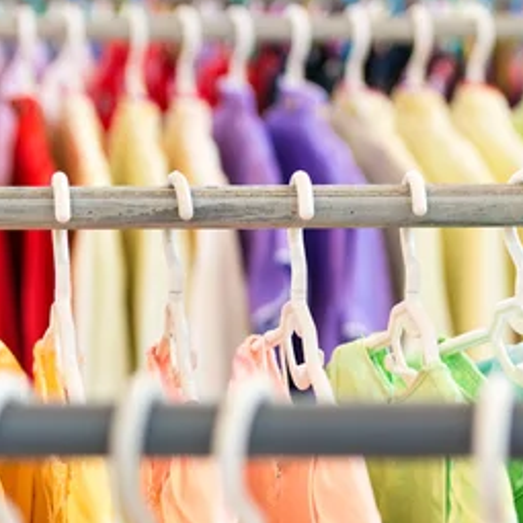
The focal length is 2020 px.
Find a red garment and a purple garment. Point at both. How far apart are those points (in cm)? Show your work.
Red garment: at (33, 238), depth ~ 199.2 cm
Purple garment: at (331, 251), depth ~ 201.4 cm
Offset across the image ~ 29.4 cm
Depth offset = 201.4 - 199.2 = 2.2 cm
Distance = sqrt(offset across the image**2 + depth offset**2) = sqrt(29.4**2 + 2.2**2) = 29.5 cm
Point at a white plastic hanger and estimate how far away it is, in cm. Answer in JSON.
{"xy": [134, 501], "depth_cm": 112.8}
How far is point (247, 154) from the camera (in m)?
2.17
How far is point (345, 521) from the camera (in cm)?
141.7
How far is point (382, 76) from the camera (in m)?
2.65
